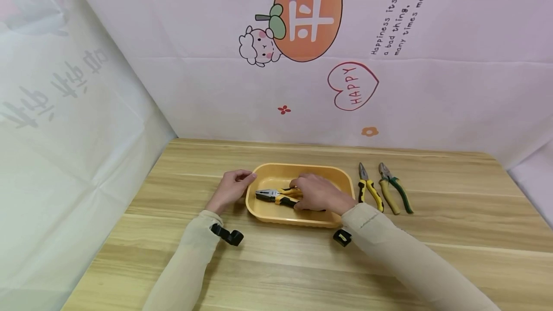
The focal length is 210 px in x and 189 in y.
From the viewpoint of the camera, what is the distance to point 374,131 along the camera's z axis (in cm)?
58.3

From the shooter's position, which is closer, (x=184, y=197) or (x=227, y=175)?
(x=227, y=175)

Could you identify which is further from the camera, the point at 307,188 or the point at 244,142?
the point at 244,142

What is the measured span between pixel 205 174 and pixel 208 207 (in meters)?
0.203

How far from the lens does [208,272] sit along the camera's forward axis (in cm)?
42.6

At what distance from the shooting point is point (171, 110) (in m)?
0.604

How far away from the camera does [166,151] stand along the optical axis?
67.1cm

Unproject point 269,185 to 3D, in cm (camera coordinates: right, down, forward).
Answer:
(-0.4, 8.8, 54.3)

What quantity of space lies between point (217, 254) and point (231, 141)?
0.382 meters

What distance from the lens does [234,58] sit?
0.436 metres

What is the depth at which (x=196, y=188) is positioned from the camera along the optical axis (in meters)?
0.576

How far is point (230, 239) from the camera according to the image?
40.3cm

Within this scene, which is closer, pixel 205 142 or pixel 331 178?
pixel 331 178

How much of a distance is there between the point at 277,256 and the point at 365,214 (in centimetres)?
22.1

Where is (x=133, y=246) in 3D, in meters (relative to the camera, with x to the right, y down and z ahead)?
(-0.312, 0.230, 0.464)

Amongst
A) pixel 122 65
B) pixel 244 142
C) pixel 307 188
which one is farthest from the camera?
pixel 244 142

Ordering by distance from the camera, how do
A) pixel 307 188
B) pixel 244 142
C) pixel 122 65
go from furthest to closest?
pixel 244 142
pixel 122 65
pixel 307 188

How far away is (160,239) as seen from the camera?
1.559ft

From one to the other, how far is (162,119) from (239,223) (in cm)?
43.4

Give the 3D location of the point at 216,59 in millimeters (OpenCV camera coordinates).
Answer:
(-117, -229, 442)

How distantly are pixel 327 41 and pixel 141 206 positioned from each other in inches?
24.26

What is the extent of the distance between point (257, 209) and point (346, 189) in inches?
9.43

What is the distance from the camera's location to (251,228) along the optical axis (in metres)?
0.482
